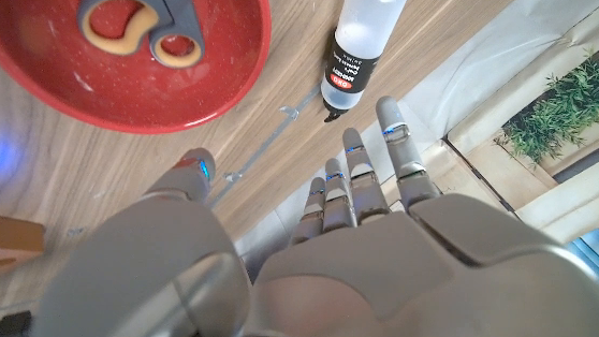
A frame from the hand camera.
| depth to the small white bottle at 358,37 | 25.5 cm. |
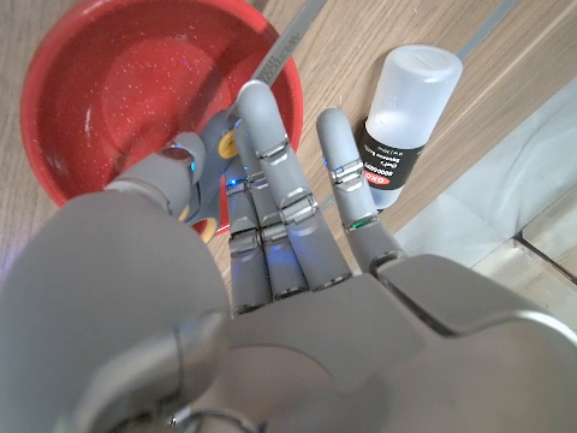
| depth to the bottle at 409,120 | 25.4 cm. |
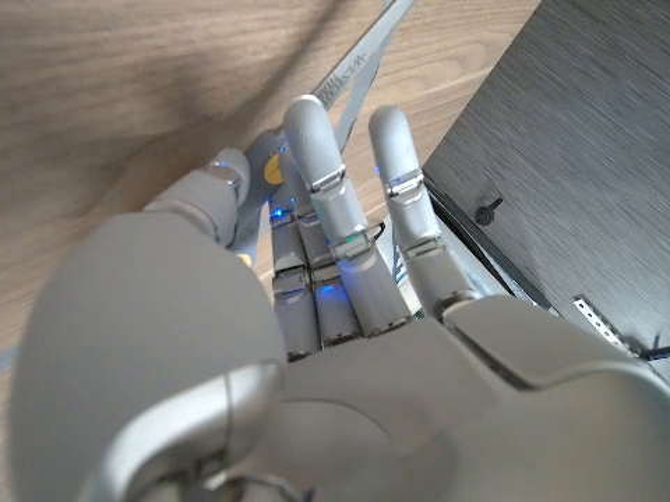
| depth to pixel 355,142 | 24.0 cm. |
